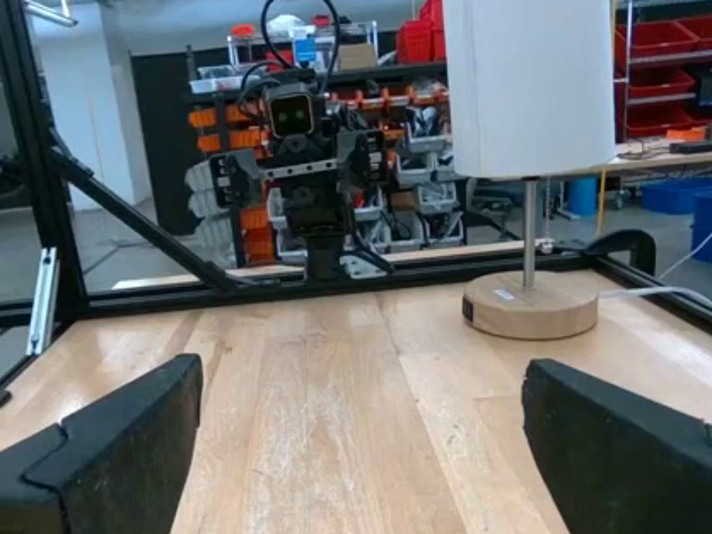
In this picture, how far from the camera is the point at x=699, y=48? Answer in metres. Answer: Around 3.799 metres.
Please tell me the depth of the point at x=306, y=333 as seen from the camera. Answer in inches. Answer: Around 25.1 inches.
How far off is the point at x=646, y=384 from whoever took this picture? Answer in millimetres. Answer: Around 481 millimetres.
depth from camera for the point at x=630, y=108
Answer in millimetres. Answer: Around 3868 millimetres.
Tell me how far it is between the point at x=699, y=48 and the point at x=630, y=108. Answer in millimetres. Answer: Around 529 millimetres.
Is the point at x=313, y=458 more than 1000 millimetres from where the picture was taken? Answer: No.
